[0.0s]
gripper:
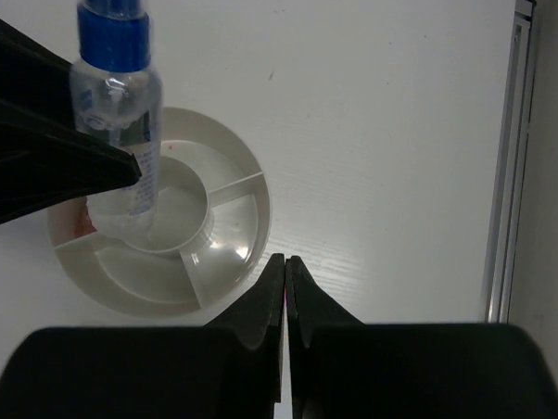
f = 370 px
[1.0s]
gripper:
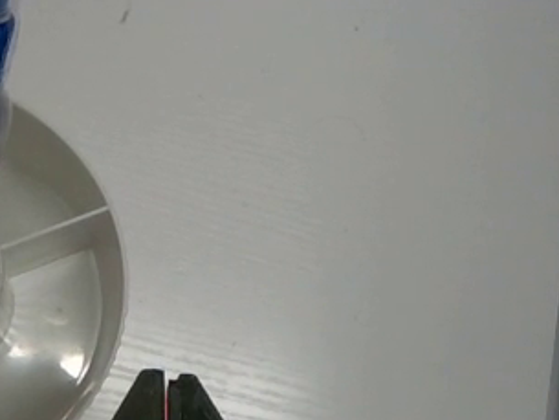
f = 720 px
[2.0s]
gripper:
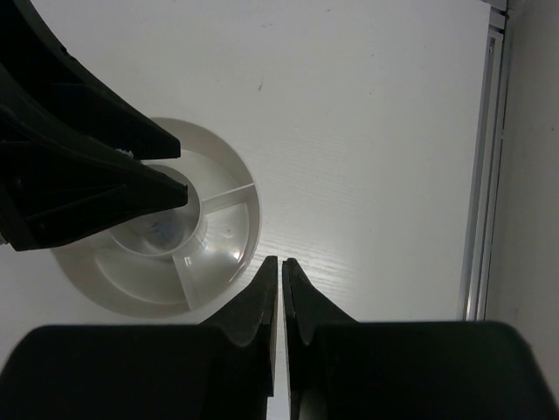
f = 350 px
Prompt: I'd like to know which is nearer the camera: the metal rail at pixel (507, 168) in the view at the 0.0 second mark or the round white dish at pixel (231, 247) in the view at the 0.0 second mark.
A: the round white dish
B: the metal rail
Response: A: the round white dish

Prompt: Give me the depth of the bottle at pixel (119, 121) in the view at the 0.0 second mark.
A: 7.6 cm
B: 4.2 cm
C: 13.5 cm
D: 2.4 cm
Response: C: 13.5 cm

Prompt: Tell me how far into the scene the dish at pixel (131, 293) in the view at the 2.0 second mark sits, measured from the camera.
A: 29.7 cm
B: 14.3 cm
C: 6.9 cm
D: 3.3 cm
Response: A: 29.7 cm

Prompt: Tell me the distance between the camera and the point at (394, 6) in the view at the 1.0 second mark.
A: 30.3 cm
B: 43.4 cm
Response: B: 43.4 cm

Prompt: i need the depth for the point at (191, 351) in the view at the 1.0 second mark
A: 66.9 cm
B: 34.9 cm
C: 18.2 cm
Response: B: 34.9 cm

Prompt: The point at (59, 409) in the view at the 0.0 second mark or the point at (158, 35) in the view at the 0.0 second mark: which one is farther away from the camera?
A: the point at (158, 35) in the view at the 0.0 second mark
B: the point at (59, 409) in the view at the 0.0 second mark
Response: A: the point at (158, 35) in the view at the 0.0 second mark

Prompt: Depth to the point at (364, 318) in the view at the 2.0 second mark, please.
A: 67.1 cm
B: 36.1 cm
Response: B: 36.1 cm

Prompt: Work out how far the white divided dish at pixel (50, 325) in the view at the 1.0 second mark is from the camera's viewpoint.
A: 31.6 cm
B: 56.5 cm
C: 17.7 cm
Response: A: 31.6 cm

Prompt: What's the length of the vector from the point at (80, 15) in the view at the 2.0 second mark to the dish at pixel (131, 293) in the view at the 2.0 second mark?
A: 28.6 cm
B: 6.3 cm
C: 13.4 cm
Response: A: 28.6 cm

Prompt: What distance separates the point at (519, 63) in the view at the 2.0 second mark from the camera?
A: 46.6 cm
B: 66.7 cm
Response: A: 46.6 cm

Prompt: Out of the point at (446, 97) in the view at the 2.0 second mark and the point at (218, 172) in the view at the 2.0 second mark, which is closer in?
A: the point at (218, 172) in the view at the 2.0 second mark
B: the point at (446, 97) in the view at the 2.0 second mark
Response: A: the point at (218, 172) in the view at the 2.0 second mark

